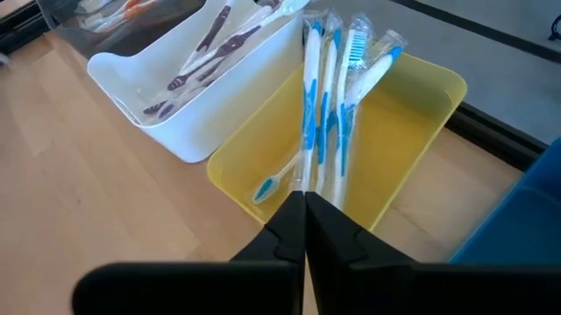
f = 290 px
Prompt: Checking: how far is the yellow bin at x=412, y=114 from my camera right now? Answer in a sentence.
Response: The yellow bin at x=412, y=114 appears at a camera distance of 28.2 cm.

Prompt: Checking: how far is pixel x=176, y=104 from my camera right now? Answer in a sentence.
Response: Pixel x=176, y=104 appears at a camera distance of 32.1 cm.

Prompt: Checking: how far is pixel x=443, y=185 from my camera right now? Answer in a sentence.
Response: Pixel x=443, y=185 appears at a camera distance of 24.7 cm.

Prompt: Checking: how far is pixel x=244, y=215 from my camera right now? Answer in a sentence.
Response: Pixel x=244, y=215 appears at a camera distance of 26.5 cm.

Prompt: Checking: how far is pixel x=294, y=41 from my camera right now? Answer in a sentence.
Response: Pixel x=294, y=41 appears at a camera distance of 27.8 cm.

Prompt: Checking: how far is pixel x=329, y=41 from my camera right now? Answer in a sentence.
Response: Pixel x=329, y=41 appears at a camera distance of 24.6 cm.

